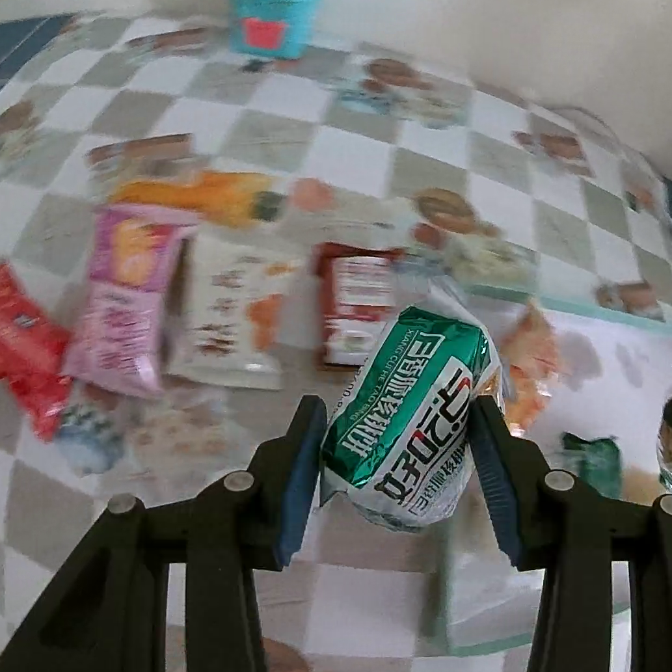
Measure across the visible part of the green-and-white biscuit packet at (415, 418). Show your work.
Physical size ≈ 3.6 cm
Edge pixels: (345, 392), (466, 438)
Size in the image = √((466 - 345)² + (438 - 392)²) = 129 px
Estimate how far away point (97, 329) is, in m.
0.164
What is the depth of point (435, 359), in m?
0.107
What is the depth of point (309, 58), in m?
0.336
